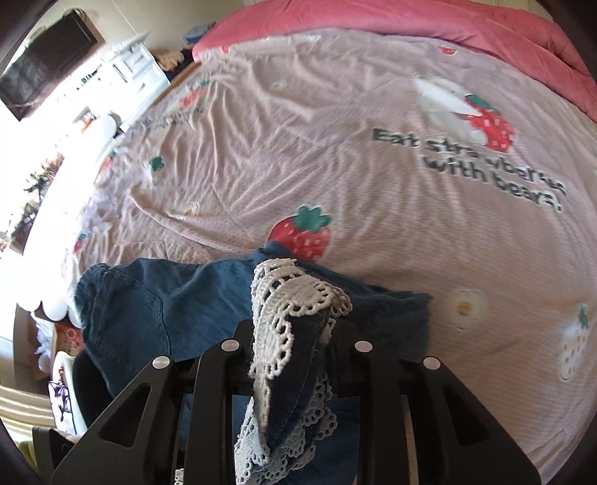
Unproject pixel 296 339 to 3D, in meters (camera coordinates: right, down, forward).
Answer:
(0.000, 0.033, 0.075)

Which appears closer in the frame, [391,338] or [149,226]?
[391,338]

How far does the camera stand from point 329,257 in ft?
0.610

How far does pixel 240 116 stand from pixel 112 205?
1.018 ft

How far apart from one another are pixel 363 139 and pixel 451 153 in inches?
3.91

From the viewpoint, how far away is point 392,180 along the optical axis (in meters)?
0.195

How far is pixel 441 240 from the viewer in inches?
6.25

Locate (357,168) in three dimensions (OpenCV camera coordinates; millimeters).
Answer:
(60, -76, 211)

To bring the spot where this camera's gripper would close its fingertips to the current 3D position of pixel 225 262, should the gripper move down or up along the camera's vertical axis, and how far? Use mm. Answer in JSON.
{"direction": "up", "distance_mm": 22}

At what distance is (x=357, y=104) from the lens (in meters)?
0.248

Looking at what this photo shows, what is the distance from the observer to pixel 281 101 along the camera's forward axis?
295mm

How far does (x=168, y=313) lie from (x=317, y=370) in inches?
6.52

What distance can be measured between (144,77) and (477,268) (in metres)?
1.818

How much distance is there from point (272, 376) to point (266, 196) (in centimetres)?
19.1

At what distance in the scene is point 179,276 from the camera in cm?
19.5

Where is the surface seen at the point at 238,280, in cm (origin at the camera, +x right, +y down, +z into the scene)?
(-4.5, 2.8, 17.7)

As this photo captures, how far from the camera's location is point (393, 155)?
0.204 m

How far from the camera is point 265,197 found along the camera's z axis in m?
0.232

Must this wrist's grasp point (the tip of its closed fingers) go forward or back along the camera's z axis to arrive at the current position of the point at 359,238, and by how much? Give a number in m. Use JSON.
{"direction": "forward", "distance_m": 0.055}

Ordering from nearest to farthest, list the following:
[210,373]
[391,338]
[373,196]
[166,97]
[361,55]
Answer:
1. [210,373]
2. [391,338]
3. [373,196]
4. [361,55]
5. [166,97]

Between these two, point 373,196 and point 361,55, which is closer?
point 373,196

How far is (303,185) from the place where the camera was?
0.730ft

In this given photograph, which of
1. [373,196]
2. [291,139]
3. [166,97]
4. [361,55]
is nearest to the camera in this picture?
[373,196]

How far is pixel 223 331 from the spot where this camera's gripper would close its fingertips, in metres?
0.081

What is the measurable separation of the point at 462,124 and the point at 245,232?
28.4 centimetres

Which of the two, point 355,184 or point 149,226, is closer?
point 355,184

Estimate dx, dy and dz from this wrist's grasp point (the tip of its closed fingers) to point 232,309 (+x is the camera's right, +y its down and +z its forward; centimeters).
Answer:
(-5.2, 1.5, 4.5)
